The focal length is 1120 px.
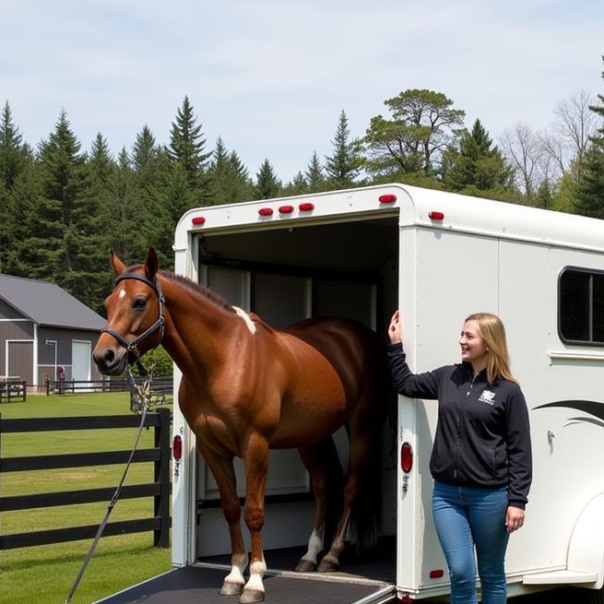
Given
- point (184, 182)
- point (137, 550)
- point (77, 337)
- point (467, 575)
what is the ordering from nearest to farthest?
1. point (467, 575)
2. point (137, 550)
3. point (77, 337)
4. point (184, 182)

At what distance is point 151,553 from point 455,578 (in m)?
5.26

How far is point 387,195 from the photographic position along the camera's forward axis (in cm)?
702

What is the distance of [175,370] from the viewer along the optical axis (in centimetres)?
791

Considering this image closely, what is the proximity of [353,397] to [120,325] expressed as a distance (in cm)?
208

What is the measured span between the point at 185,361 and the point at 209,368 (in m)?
0.16

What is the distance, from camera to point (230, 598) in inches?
283

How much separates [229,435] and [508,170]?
61590 mm

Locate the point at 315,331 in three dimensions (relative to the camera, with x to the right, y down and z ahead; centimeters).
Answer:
(10, 22, 822)

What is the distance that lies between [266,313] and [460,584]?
3327 mm

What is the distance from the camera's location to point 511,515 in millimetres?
6272

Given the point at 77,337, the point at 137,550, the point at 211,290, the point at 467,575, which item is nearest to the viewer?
the point at 467,575

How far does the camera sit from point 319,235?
8.91 metres

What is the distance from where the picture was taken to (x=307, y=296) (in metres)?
9.36

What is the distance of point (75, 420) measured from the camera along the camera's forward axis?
10966mm

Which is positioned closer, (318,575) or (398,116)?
(318,575)

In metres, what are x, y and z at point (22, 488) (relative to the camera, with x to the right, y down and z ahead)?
(-4.17, 2.78, 16.76)

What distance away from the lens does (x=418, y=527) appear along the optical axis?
6.74m

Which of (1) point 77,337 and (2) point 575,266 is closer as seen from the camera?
(2) point 575,266

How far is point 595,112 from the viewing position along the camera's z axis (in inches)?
2588

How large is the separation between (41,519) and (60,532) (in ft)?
11.5

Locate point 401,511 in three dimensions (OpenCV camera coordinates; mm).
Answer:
(608, 1278, 6759)

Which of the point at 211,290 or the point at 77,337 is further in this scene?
the point at 77,337
